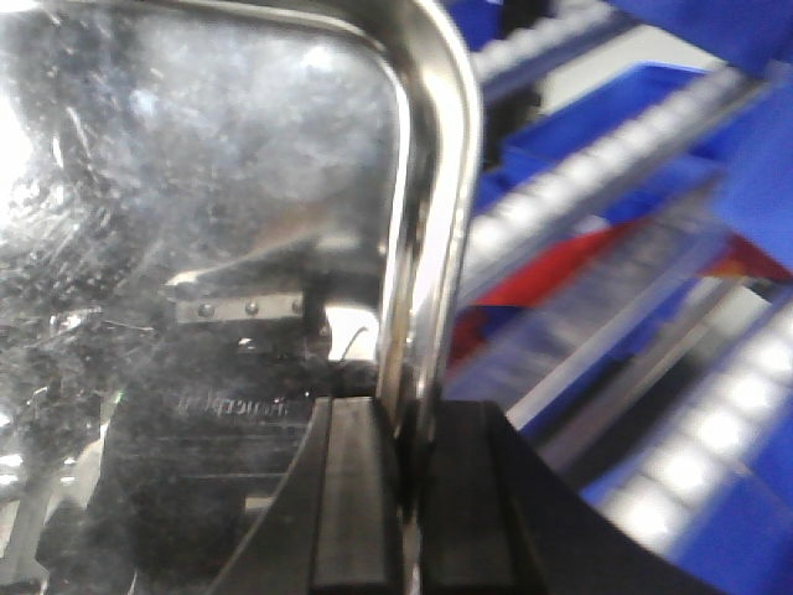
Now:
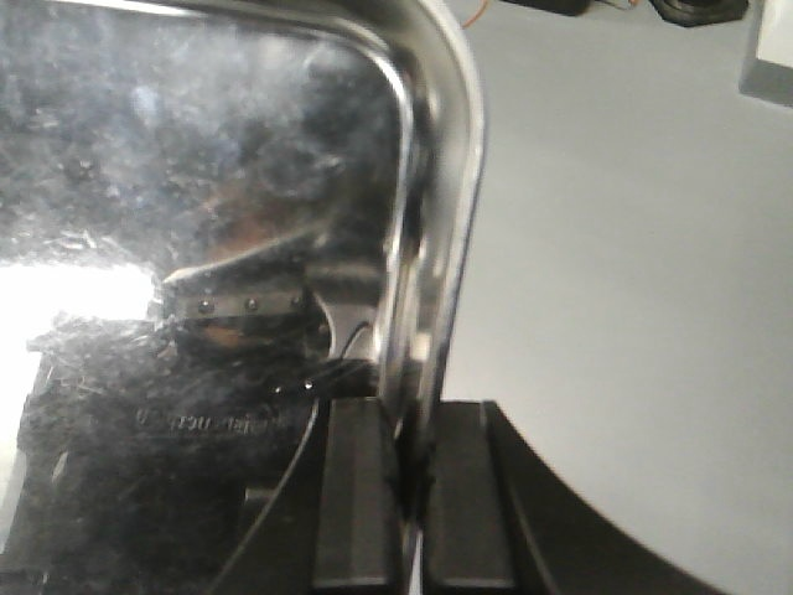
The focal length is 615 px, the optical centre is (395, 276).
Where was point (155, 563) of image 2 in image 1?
[149, 569]
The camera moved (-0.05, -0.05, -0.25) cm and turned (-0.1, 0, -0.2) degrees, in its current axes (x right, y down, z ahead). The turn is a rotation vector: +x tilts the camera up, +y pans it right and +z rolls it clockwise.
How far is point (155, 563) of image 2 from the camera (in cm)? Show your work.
In image 1: (149, 569)
Lens distortion: small
Without the rotation = (149, 569) rotated by (0.1, 0, 0.2) degrees = (148, 567)
Disparity in x = 148 − 155 = -7 px, too small to triangulate
Depth ≈ 15.6 cm
